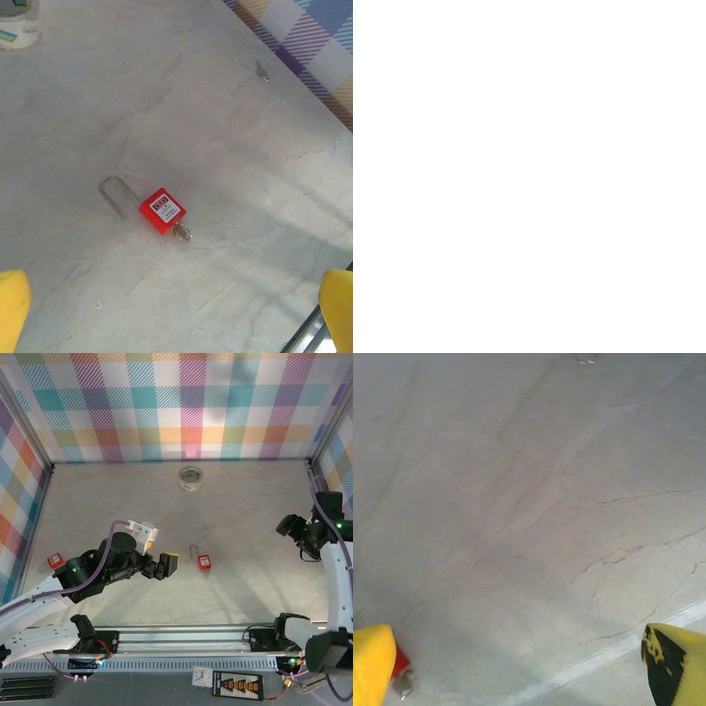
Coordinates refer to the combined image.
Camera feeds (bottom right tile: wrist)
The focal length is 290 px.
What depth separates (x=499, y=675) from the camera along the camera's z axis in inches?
12.07

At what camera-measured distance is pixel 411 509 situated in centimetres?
31.7

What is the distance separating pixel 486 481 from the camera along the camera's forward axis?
0.963 feet

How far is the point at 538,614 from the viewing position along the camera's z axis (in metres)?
0.291

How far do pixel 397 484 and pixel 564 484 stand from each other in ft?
0.616

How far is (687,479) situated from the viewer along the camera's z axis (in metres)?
0.251

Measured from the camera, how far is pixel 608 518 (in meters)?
0.268

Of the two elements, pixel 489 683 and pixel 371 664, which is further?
pixel 489 683

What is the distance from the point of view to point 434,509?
310mm

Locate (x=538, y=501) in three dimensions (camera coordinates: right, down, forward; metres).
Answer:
(0.008, -0.027, 0.282)

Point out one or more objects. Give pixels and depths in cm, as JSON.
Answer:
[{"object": "key", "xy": [404, 684], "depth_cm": 33.6}, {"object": "padlock", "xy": [400, 660], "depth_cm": 33.2}]

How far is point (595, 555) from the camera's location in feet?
0.898

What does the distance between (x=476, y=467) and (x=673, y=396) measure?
0.188 meters

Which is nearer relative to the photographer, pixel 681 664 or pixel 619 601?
pixel 681 664

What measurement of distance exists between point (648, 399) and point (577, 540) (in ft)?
0.447

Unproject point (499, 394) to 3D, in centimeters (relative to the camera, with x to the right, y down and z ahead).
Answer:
(-2.9, -13.4, 28.3)

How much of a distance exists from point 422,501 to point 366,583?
12.9 centimetres
